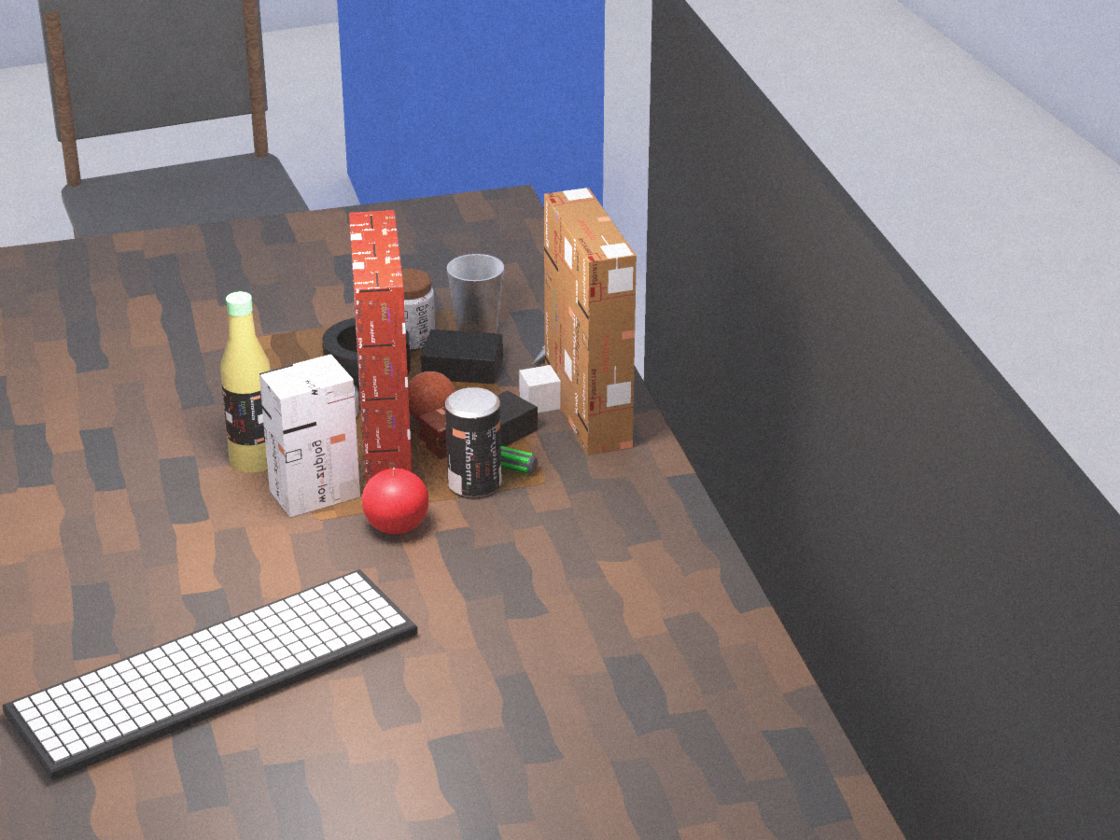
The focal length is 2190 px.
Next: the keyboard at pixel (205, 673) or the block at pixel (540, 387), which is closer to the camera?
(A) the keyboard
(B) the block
(A)
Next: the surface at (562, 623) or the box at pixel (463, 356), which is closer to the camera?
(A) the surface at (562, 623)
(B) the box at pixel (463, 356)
(A)
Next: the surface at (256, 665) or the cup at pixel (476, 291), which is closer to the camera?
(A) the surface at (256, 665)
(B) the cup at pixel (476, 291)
(A)
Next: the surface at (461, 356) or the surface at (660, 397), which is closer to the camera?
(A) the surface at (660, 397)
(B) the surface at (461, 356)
(B)
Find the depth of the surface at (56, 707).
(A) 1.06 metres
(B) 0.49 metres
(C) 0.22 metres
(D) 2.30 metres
(D)
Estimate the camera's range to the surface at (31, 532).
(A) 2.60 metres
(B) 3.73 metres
(A)
